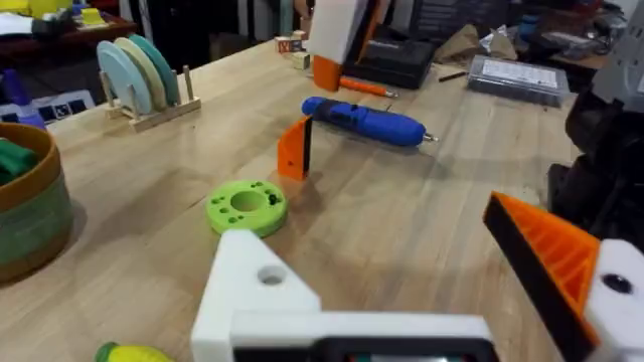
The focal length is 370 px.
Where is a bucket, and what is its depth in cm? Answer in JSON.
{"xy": [36, 219], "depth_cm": 32.1}
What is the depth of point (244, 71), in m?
0.803
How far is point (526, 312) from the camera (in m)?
0.341
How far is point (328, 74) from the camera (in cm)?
33.6
